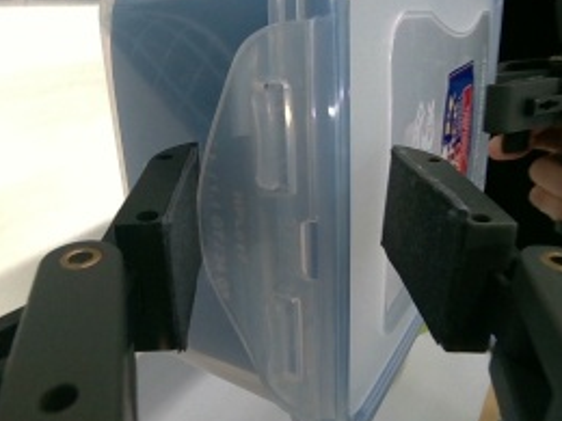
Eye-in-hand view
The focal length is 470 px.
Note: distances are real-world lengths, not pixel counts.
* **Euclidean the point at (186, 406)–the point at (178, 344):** 298 millimetres
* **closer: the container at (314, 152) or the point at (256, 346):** The container at (314, 152)
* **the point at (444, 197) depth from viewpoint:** 88 millimetres
